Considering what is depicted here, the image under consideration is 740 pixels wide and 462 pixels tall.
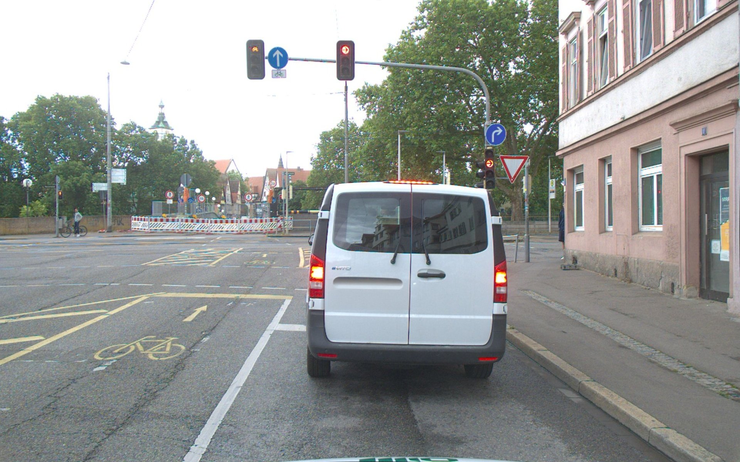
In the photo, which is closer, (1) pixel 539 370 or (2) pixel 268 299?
(1) pixel 539 370

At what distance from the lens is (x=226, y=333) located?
837 centimetres

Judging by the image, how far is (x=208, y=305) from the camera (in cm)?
1071

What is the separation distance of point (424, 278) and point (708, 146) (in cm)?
767

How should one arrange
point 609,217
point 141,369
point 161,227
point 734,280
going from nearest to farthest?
point 141,369
point 734,280
point 609,217
point 161,227

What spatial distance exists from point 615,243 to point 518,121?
30.0 m

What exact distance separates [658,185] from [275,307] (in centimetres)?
838

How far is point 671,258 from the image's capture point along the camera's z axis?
12160 millimetres

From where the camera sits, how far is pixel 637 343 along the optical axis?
7.92 meters

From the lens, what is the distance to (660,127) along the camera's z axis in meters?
12.6

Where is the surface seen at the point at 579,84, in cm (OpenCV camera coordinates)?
(568, -379, 1737)

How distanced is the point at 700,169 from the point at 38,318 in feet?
37.3

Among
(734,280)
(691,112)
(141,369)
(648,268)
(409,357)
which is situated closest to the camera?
(409,357)

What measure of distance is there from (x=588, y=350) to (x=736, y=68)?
17.6ft

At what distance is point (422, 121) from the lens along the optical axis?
4235 cm

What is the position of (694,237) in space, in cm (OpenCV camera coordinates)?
(584, 18, 1140)

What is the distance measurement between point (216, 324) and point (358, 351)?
13.9 feet

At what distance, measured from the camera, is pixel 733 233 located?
32.8ft

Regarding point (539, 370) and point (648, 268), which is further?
point (648, 268)

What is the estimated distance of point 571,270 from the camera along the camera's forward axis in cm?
1695

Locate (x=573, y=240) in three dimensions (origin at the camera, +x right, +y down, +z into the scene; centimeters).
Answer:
(590, 39, 1864)

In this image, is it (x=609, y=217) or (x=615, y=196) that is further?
(x=609, y=217)

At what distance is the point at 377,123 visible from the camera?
1727 inches
